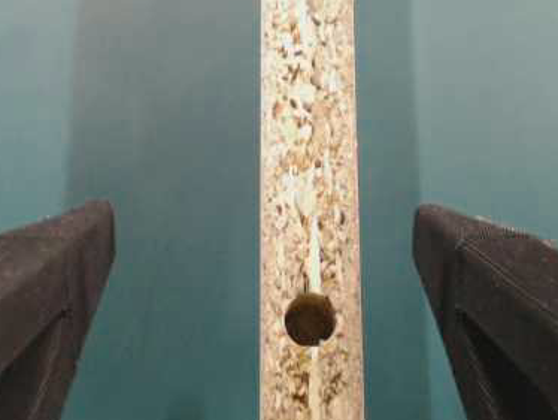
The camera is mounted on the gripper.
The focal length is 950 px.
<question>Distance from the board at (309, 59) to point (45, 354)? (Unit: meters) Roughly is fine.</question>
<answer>Around 0.06 meters.</answer>
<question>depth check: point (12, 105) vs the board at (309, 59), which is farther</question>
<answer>Point (12, 105), by depth.</answer>
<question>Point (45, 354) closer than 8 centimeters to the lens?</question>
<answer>No.</answer>
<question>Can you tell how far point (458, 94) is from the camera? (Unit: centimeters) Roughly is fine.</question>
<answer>Close to 20 centimeters.</answer>
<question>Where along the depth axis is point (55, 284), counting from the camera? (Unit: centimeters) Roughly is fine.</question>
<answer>Estimated at 13 centimeters.</answer>
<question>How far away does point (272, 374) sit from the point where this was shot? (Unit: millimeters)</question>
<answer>Around 136 millimeters.</answer>
